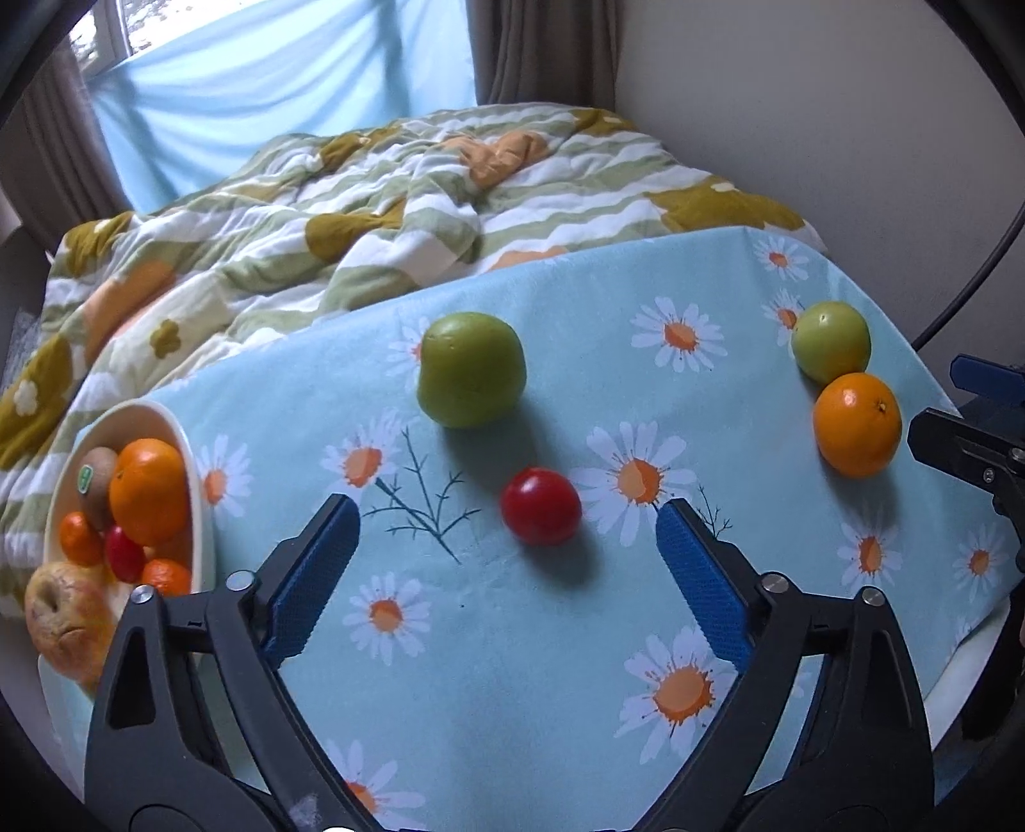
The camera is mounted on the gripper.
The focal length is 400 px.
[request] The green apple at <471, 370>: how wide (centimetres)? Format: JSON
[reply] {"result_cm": 4.6}
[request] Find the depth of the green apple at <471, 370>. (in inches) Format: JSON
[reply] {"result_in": 6.3}
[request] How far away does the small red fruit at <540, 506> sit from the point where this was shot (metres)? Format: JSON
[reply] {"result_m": 0.147}
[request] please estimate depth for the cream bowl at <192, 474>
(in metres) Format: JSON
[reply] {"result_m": 0.141}
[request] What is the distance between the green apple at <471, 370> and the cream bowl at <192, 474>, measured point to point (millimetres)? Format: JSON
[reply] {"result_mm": 146}
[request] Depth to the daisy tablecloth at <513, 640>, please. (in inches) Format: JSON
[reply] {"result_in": 5.4}
